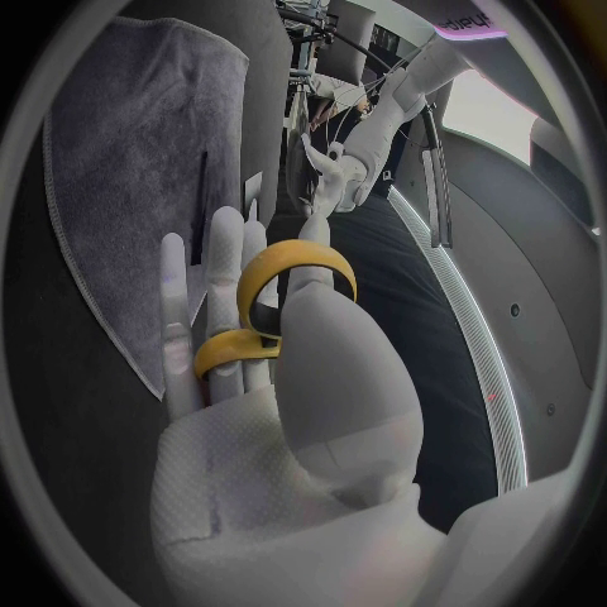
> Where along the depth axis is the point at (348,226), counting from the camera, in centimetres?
173.0 centimetres
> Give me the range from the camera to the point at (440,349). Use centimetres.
102.8 centimetres
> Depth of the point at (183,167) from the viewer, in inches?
5.6 inches
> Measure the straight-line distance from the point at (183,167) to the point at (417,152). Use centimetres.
278.2 centimetres
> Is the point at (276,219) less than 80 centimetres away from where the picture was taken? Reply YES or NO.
NO
